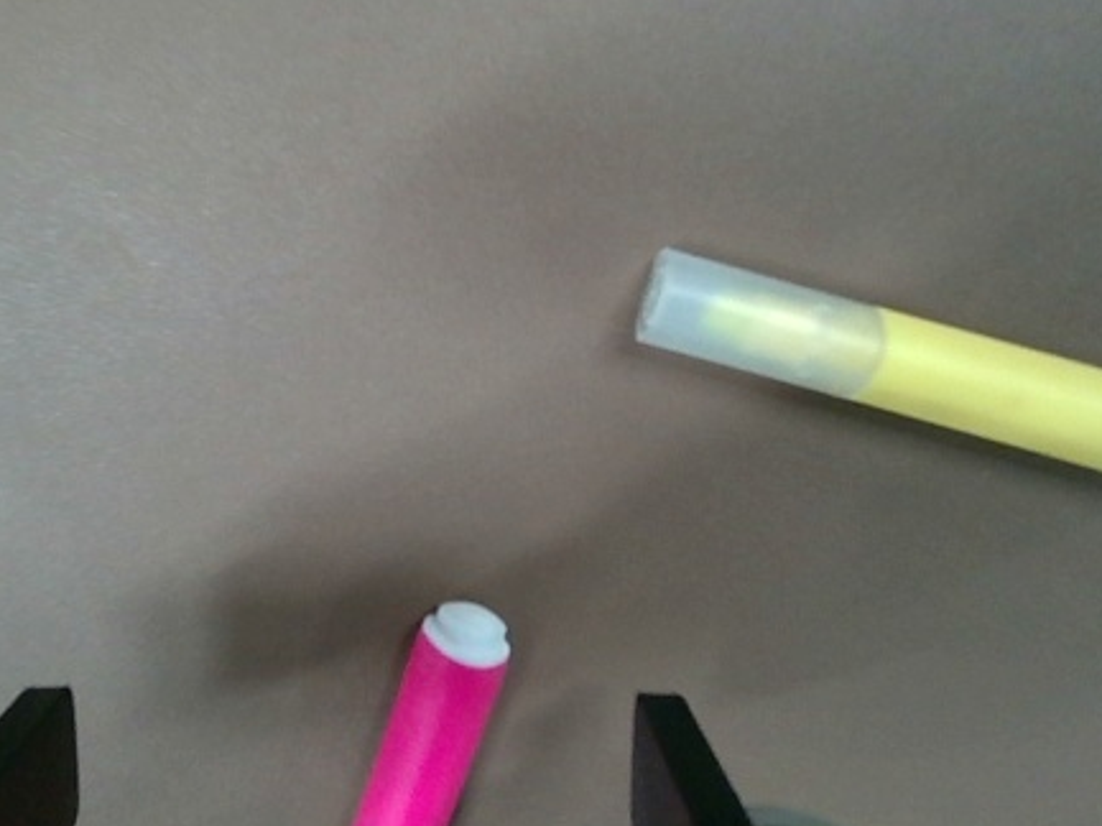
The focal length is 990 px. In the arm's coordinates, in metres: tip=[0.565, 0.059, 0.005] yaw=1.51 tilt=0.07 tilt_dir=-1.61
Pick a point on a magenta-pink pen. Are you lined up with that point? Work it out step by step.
Magenta-pink pen: at (417, 791)
Going straight down, the gripper lands at: (375, 683)
Offset right in the picture ≈ 0.008 m
Offset up in the picture ≈ -0.016 m
Picture right, in the arm's axes = (cos(yaw), sin(yaw)) = (cos(1.51), sin(1.51)) = (0.061, 0.998)
Picture up, in the arm's axes = (-sin(yaw), cos(yaw)) = (-0.998, 0.061)
Move = offset right × picture right + offset up × picture up = 0.008 × (0.061, 0.998) + (-0.016) × (-0.998, 0.061) = (0.016, 0.007) m
Target = tip + move = (0.565, 0.059) + (0.016, 0.007) = (0.581, 0.066) m
Length of the move = √(0.016² + 0.007²) = 0.017 m
Lined up (within 0.02 m)? 0.017 < 0.02, so yes
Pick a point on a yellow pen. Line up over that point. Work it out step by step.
Yellow pen: at (937, 378)
Going straight down, the gripper lands at: (375, 683)
Offset right in the picture ≈ 0.092 m
Offset up in the picture ≈ 0.057 m
Picture right, in the arm's axes = (cos(yaw), sin(yaw)) = (cos(1.51), sin(1.51)) = (0.061, 0.998)
Picture up, in the arm's axes = (-sin(yaw), cos(yaw)) = (-0.998, 0.061)
Move = offset right × picture right + offset up × picture up = 0.092 × (0.061, 0.998) + 0.057 × (-0.998, 0.061) = (-0.051, 0.095) m
Target = tip + move = (0.565, 0.059) + (-0.051, 0.095) = (0.514, 0.154) m
Length of the move = √((-0.051)² + 0.095²) = 0.108 m
Lined up before moving (within 0.02 m)? 0.108 ≥ 0.02, so no
